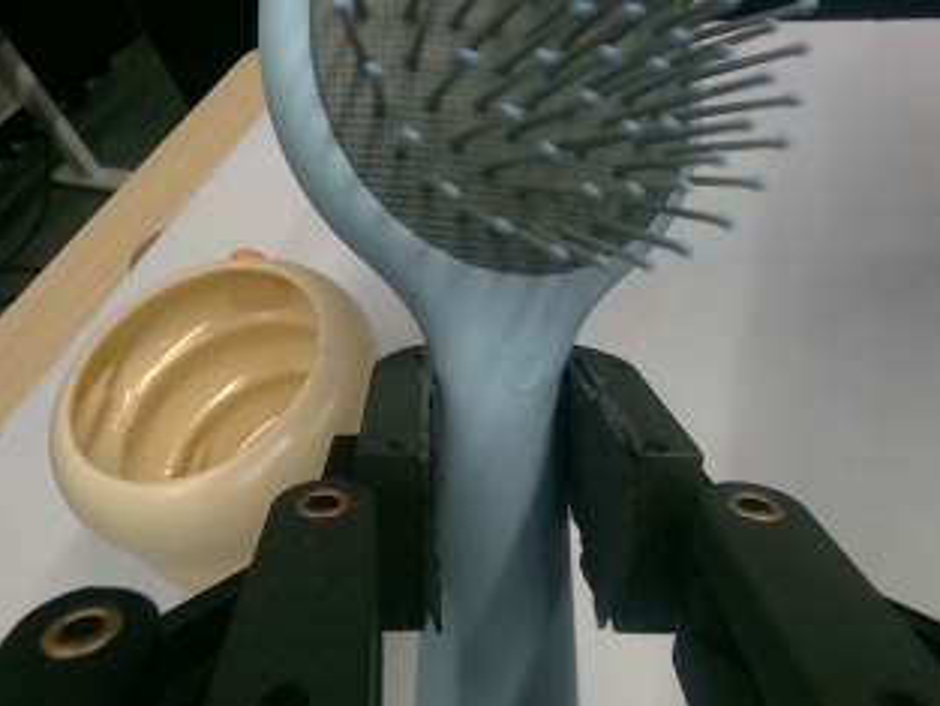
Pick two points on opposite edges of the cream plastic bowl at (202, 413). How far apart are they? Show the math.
Actual size: about 9.6 cm
Edge pixels: (103, 534), (313, 272)
Size in the image = sqrt((313 - 103)^2 + (534 - 272)^2) = 336 px
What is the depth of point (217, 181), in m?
0.42
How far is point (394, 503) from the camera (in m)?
0.08
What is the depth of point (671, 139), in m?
0.08
